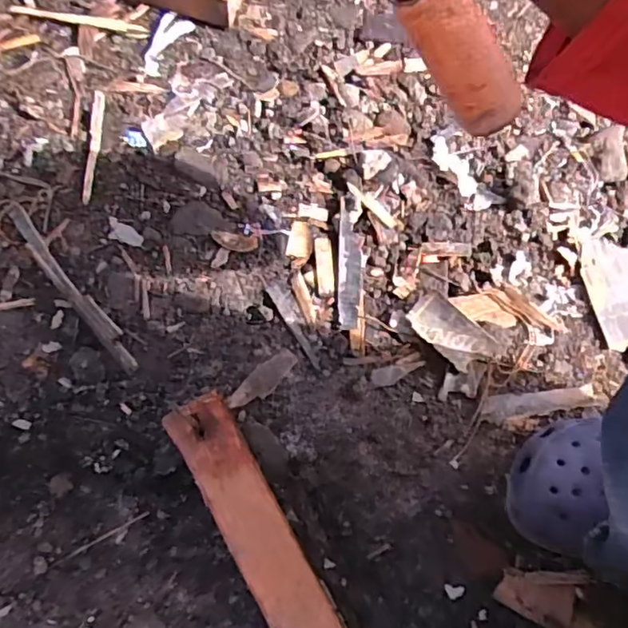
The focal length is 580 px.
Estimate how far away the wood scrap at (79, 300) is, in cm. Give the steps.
Opposite edges: (9, 210), (137, 369)
Physical size: about 16.8 cm
Size in the image = sqrt((137 - 9)^2 + (369 - 210)^2) = 204 px
Depth = focal length * physical size / size in the image = 580 * 16.8 / 204 = 47.8 cm
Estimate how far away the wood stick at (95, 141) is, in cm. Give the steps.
Opposite edges: (100, 90), (87, 204)
Physical size: about 10.7 cm
Size in the image = sqrt((100 - 87)^2 + (204 - 90)^2) = 115 px
Depth = focal length * physical size / size in the image = 580 * 10.7 / 115 = 54.0 cm
